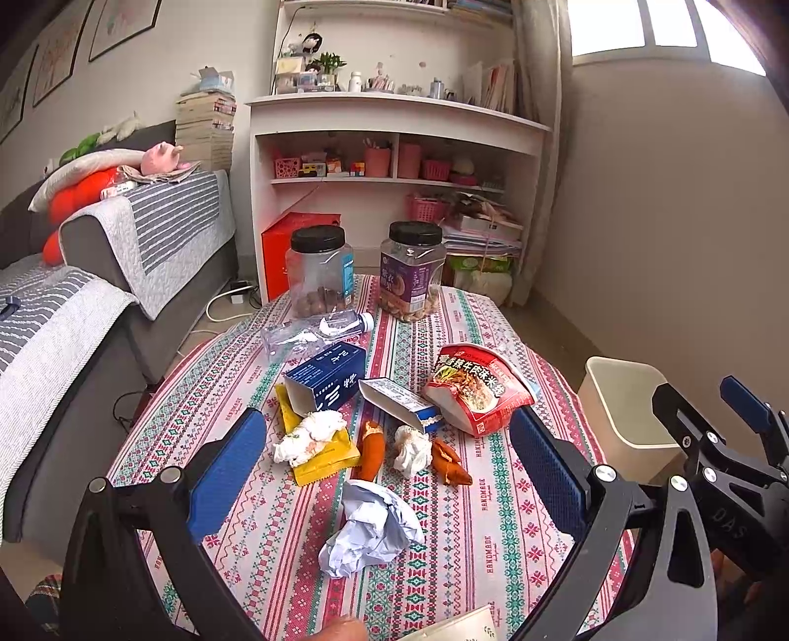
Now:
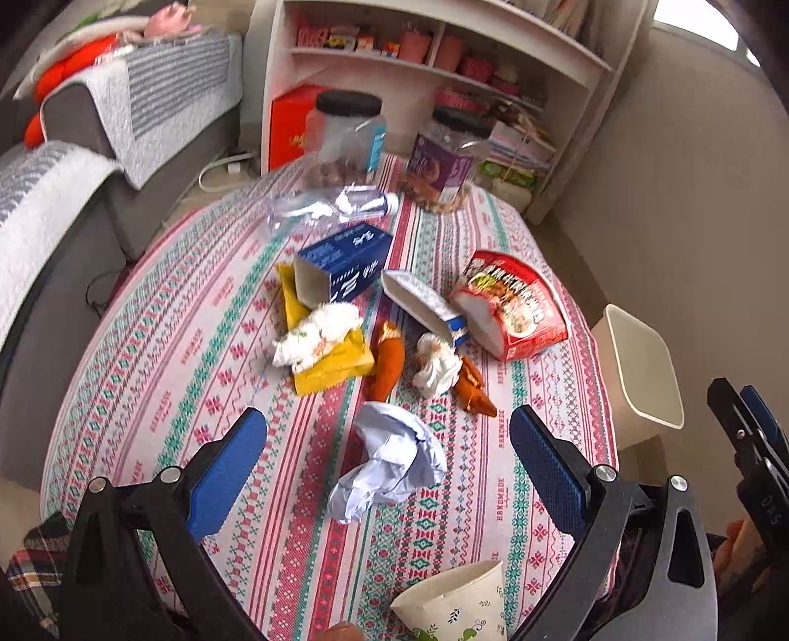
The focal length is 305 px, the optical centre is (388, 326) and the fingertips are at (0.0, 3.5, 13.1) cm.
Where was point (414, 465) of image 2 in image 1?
[388, 526]
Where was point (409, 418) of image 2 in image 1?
[378, 488]
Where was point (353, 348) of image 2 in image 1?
[341, 445]
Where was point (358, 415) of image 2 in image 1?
[341, 493]
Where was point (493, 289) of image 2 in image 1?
[455, 377]
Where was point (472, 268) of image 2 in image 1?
[440, 364]
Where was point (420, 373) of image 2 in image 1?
[397, 458]
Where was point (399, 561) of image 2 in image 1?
[394, 614]
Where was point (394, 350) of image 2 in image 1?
[375, 443]
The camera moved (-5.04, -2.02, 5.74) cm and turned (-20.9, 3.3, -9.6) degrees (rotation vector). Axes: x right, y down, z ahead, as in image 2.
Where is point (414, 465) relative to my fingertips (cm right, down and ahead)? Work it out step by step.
Match in image 1: (388, 526)
Lens distortion: too large to triangulate
Depth ≈ 19.0 cm
Right of the camera ≈ 1.8 cm
Down from the camera ≈ 9.4 cm
Offset = (right, down, depth) − fingertips = (1.8, 9.4, 19.0) − (0.0, 3.5, 13.1) = (1.8, 5.9, 5.9) cm
Would closing now pinch that exact spot? no
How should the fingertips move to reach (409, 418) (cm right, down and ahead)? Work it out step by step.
Match in image 1: (378, 488)
Lens distortion: too large to triangulate
Depth ≈ 19.4 cm
Right of the camera ≈ 1.3 cm
Down from the camera ≈ 6.1 cm
Offset = (right, down, depth) − fingertips = (1.3, 6.1, 19.4) − (0.0, 3.5, 13.1) = (1.3, 2.6, 6.3) cm
Would closing now pinch that exact spot? no
